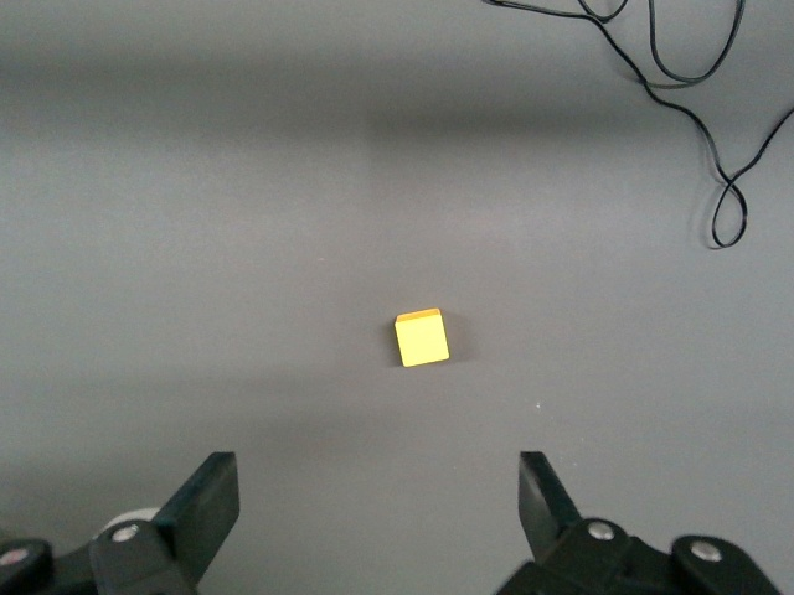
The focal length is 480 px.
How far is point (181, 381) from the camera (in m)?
0.584
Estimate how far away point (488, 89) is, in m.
0.536
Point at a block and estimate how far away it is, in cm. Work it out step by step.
Pixel: (422, 339)
Endpoints: (416, 312), (426, 363)
Apparent span = sqrt((426 - 416)^2 + (363 - 312)^2) = 52 px
True span ≈ 5.7 cm
Depth = focal length * true span / apparent span = 480 * 5.7 / 52 = 52.6 cm
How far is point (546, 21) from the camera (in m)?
0.526
